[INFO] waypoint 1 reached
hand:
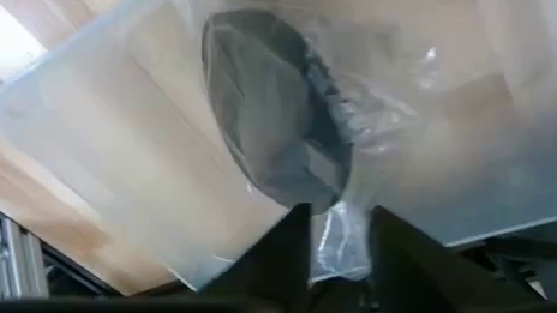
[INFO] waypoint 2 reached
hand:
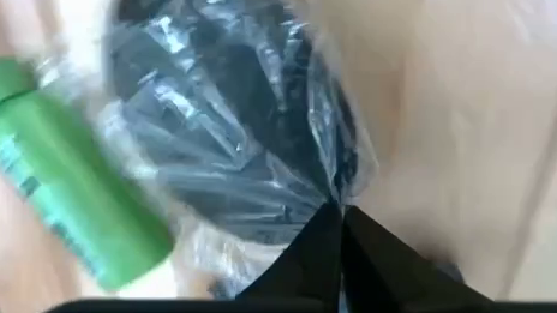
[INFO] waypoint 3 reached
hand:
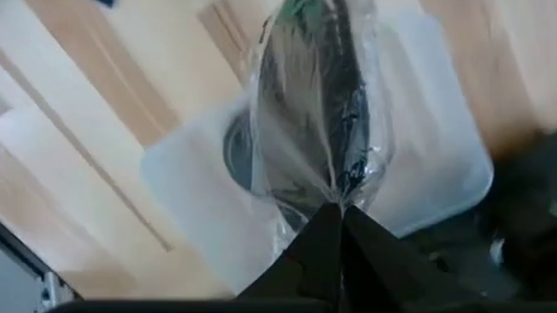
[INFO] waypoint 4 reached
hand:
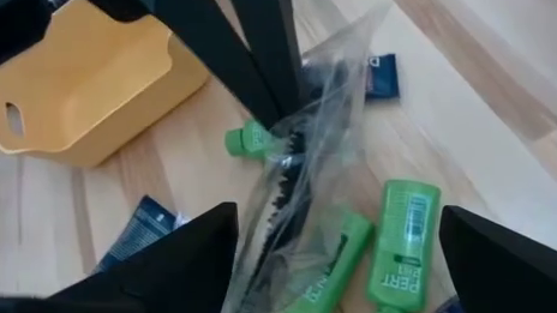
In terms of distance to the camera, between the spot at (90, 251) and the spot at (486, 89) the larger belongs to the spot at (90, 251).
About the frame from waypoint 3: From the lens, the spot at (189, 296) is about 358 millimetres away.
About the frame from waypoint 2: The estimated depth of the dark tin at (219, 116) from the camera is 123 millimetres.
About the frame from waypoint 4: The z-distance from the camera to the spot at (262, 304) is 103 millimetres.
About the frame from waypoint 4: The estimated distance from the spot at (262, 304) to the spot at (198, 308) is 26 millimetres.
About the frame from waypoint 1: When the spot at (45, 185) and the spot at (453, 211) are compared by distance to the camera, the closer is the spot at (453, 211).
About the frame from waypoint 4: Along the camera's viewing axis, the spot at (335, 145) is 96 millimetres out.
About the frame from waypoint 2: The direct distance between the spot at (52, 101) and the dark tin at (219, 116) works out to 69 millimetres.
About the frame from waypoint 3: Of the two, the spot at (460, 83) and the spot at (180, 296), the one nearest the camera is the spot at (460, 83).
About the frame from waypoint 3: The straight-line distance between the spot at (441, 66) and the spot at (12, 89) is 301 millimetres.
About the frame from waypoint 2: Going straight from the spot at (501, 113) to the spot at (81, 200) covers 143 millimetres.
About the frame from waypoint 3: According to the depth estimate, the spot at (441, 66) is 267 millimetres from the camera.
